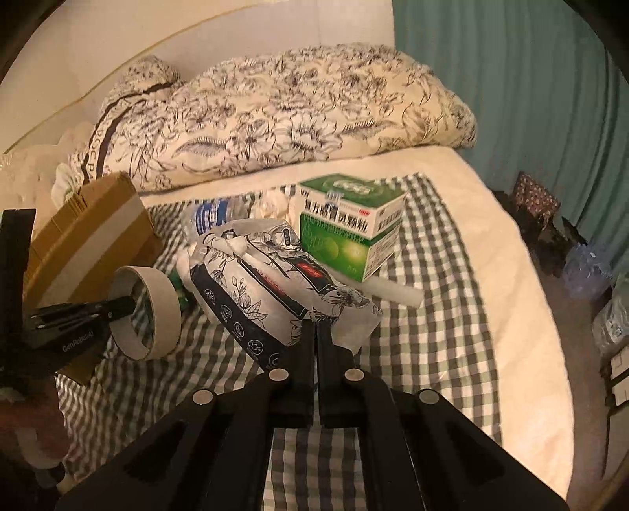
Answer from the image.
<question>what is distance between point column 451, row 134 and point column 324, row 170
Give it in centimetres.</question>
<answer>33.7 cm</answer>
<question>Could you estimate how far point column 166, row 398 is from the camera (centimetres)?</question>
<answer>18.5 cm</answer>
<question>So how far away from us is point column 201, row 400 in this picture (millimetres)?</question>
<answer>63 mm</answer>
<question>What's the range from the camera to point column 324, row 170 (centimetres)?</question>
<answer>45.2 cm</answer>
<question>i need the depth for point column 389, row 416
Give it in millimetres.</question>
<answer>58 mm</answer>
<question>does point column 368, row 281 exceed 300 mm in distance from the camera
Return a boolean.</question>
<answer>false</answer>
